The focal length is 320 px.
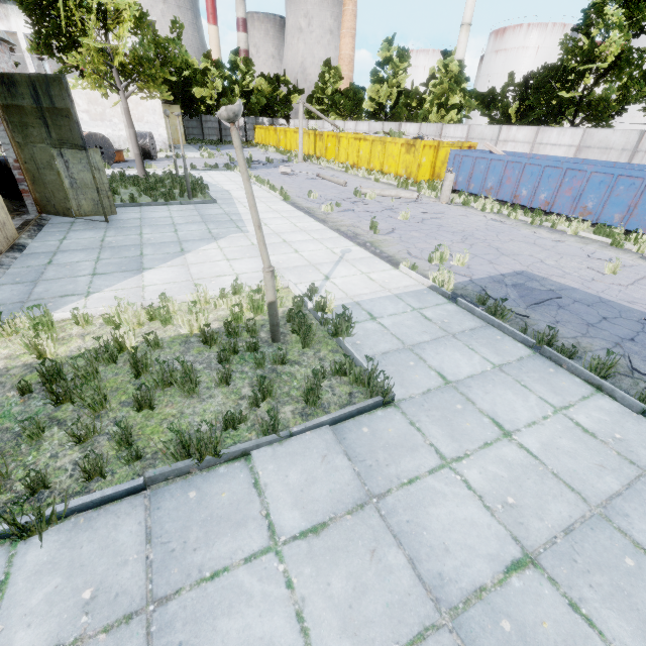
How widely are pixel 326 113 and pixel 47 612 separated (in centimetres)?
6001

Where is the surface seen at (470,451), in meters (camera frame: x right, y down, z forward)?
(1.72, 1.50, 3.76)

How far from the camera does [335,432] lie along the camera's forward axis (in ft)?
12.8

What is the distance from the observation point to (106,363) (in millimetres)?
4695

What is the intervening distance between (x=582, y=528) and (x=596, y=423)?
1.71 meters

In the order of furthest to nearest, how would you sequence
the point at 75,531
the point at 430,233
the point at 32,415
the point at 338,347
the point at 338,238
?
the point at 430,233, the point at 338,238, the point at 338,347, the point at 32,415, the point at 75,531

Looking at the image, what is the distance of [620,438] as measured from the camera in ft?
13.2

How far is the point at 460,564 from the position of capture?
2768 mm

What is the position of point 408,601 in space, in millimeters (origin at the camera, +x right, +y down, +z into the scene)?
(670, 2184, 2537)

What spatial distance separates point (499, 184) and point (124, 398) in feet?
62.6

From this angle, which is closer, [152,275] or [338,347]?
[338,347]

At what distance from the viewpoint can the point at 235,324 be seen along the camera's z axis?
5.77 meters

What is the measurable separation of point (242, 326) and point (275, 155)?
117ft

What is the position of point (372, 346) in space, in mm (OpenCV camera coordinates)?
(845, 401, 5465)

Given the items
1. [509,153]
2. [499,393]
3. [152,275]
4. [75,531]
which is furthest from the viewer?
[509,153]

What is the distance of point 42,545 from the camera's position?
2.74 meters

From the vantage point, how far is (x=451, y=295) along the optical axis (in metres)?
7.34

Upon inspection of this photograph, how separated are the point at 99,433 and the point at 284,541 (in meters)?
2.48

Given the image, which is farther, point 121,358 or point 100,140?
point 100,140

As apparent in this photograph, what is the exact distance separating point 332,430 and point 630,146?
23416mm

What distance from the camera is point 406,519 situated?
3070mm

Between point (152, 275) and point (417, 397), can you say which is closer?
point (417, 397)

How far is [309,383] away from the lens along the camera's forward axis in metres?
4.26
